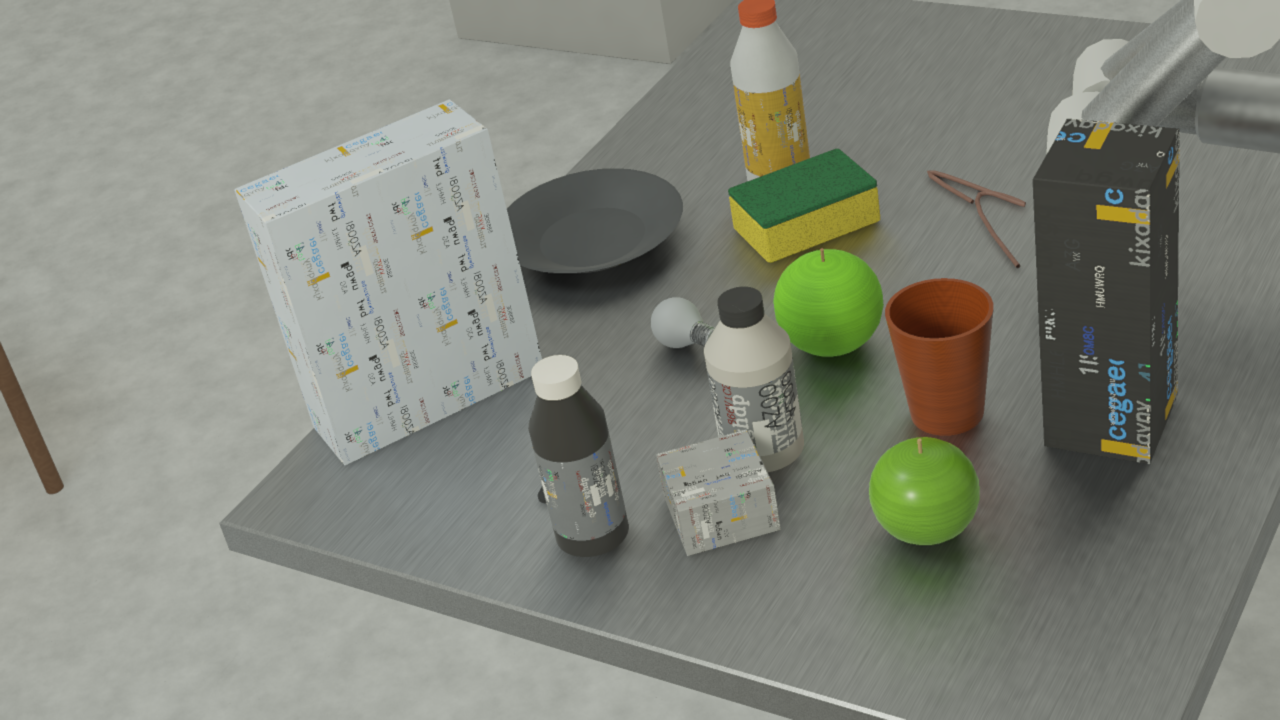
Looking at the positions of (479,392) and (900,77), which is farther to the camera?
(900,77)

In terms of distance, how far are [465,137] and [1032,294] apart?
441 millimetres

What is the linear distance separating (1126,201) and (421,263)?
1.612ft

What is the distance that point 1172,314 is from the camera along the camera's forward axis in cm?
124.5

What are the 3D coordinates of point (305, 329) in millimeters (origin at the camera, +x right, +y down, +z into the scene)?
(-232, -21, 1319)

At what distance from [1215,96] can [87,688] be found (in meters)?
1.76

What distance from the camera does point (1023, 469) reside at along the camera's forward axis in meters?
1.27

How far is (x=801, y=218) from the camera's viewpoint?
1502mm

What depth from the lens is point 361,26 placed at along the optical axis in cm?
406.1

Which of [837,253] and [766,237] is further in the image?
[766,237]

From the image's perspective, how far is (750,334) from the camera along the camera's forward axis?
49.44 inches

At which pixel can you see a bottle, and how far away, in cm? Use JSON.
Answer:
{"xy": [575, 461], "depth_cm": 121.9}

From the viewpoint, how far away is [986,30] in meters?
1.77

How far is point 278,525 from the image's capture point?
1347mm

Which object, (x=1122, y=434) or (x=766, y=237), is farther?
(x=766, y=237)

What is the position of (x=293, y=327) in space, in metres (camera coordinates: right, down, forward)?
(-0.243, -0.023, 1.335)

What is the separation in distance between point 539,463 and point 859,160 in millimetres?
516

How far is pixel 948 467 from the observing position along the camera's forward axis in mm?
1191
